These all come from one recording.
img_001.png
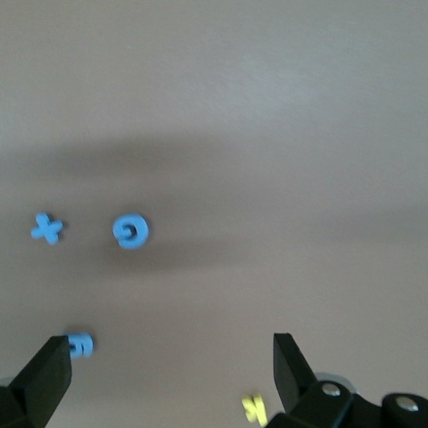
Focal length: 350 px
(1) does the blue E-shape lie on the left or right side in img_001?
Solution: left
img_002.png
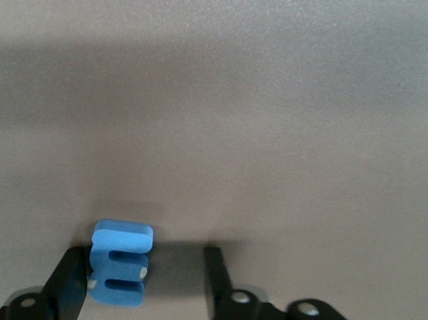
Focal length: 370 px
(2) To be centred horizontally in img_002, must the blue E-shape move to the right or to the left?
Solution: right
